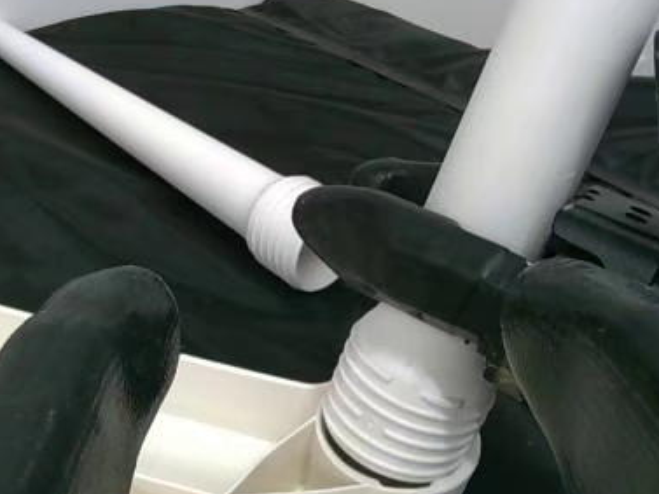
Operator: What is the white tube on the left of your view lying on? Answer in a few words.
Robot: Black cloth
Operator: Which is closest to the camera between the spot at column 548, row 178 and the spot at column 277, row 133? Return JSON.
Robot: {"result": "spot at column 548, row 178"}
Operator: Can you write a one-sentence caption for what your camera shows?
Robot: Black gripper fingers surround an upright white tube with a threaded end in an off-white base, while another white tube lies on black fabric.
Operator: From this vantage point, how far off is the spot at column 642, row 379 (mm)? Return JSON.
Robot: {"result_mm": 71}
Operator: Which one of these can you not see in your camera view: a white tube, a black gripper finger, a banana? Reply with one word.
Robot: Banana
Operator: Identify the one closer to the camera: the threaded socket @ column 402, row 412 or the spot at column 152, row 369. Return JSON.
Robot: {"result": "spot at column 152, row 369"}
